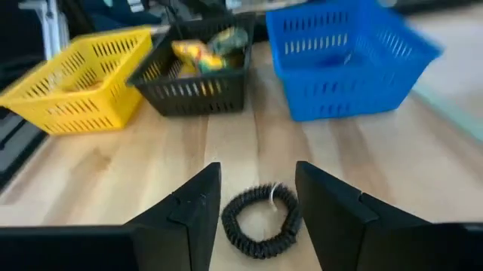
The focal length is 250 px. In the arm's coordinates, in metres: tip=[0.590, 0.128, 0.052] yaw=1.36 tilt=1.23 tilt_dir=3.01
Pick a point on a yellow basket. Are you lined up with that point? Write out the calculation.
Yellow basket: at (72, 97)
Spot straight below the gripper: (280, 236)
Gap right in the image ≈ -0.164 m
Gap up in the image ≈ 0.117 m
Image right, in the arm's axes = (cos(yaw), sin(yaw)) = (cos(1.36), sin(1.36)) = (0.209, 0.978)
Image up, in the arm's axes = (-sin(yaw), cos(yaw)) = (-0.978, 0.209)
Move = gap right × image right + gap up × image up = -0.164 × (0.209, 0.978) + 0.117 × (-0.978, 0.209) = (-0.149, -0.136) m
New position = tip + move = (0.590, 0.128) + (-0.149, -0.136) = (0.441, -0.008) m
Distance to move = √((-0.149)² + (-0.136)²) = 0.202 m
Lined up (within 0.02 m)? 0.202 ≥ 0.02, so no
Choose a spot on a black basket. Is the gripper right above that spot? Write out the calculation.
Black basket: at (208, 93)
Spot straight below the gripper: (280, 236)
Gap right in the image ≈ -0.046 m
Gap up in the image ≈ 0.124 m
Image right, in the arm's axes = (cos(yaw), sin(yaw)) = (cos(1.36), sin(1.36)) = (0.209, 0.978)
Image up, in the arm's axes = (-sin(yaw), cos(yaw)) = (-0.978, 0.209)
Move = gap right × image right + gap up × image up = -0.046 × (0.209, 0.978) + 0.124 × (-0.978, 0.209) = (-0.131, -0.019) m
New position = tip + move = (0.590, 0.128) + (-0.131, -0.019) = (0.459, 0.109) m
Distance to move = √((-0.131)² + (-0.019)²) = 0.132 m
Lined up (within 0.02 m)? 0.132 ≥ 0.02, so no
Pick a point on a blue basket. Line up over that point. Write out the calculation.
Blue basket: at (352, 59)
Spot straight below the gripper: (280, 236)
Gap right in the image ≈ 0.110 m
Gap up in the image ≈ 0.206 m
Image right, in the arm's axes = (cos(yaw), sin(yaw)) = (cos(1.36), sin(1.36)) = (0.209, 0.978)
Image up, in the arm's axes = (-sin(yaw), cos(yaw)) = (-0.978, 0.209)
Move = gap right × image right + gap up × image up = 0.110 × (0.209, 0.978) + 0.206 × (-0.978, 0.209) = (-0.178, 0.151) m
New position = tip + move = (0.590, 0.128) + (-0.178, 0.151) = (0.412, 0.279) m
Distance to move = √((-0.178)² + 0.151²) = 0.233 m
Lined up already (within 0.02 m)? 0.233 ≥ 0.02, so no
